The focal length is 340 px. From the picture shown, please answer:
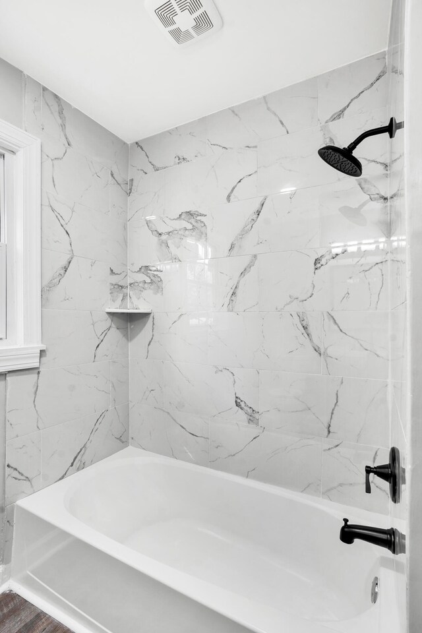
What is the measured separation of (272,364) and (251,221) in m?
0.77

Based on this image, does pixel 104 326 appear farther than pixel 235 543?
Yes

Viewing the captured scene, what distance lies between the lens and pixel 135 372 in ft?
7.43

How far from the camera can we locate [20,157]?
64.6 inches

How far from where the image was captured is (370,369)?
4.96 feet

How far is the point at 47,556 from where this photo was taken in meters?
1.47

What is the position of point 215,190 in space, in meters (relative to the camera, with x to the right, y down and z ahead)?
(0.03, -0.72, 1.92)

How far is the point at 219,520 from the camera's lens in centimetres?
183

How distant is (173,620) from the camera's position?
1.08 metres

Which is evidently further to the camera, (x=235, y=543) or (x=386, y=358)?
(x=235, y=543)

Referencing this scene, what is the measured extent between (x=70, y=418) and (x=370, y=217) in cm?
185

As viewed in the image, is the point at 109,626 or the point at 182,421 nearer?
the point at 109,626

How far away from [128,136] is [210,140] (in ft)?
2.04

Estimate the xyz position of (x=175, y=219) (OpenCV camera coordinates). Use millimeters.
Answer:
(-218, -601, 2078)

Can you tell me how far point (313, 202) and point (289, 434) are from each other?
1162 millimetres

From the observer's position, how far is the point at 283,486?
173 cm

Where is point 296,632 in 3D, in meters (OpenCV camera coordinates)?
(0.23, 0.87, 0.92)

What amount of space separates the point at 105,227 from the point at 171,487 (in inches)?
64.9

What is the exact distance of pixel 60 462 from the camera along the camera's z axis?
1811mm

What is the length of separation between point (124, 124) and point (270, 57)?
0.96m

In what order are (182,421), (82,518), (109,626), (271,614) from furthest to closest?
(182,421), (82,518), (109,626), (271,614)

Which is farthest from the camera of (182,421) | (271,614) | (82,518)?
(182,421)

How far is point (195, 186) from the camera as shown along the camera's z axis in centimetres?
200
